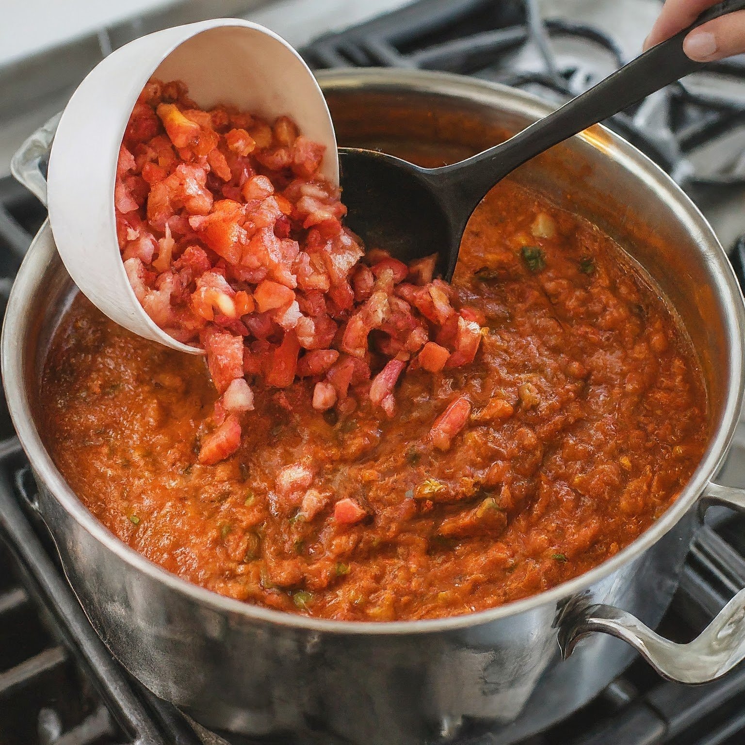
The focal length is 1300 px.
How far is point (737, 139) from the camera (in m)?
0.668
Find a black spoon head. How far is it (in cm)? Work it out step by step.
Position in the image: (396, 208)
Edges: (339, 152), (454, 265)
Size in pixels = sqrt((454 - 339)**2 + (265 - 152)**2) = 161 px
Physical size ~ 6.8 cm
Distance = focal length * physical size / size in pixels = 1300 * 6.8 / 161 = 54.9 cm
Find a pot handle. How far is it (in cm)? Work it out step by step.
Position in the image: (35, 158)
Edges: (28, 190), (55, 114)
Size in pixels = sqrt((55 - 28)**2 + (190 - 114)**2) = 81 px
Physical size ~ 3.2 cm
Distance = focal length * physical size / size in pixels = 1300 * 3.2 / 81 = 51.4 cm
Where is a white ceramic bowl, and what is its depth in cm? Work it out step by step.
Position in the image: (104, 123)
Edges: (59, 254), (265, 30)
Size in pixels = sqrt((265 - 59)**2 + (254 - 30)**2) = 304 px
Physical size ~ 10.7 cm
Distance = focal length * physical size / size in pixels = 1300 * 10.7 / 304 = 45.8 cm
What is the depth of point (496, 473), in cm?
49.3
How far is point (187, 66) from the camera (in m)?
0.508
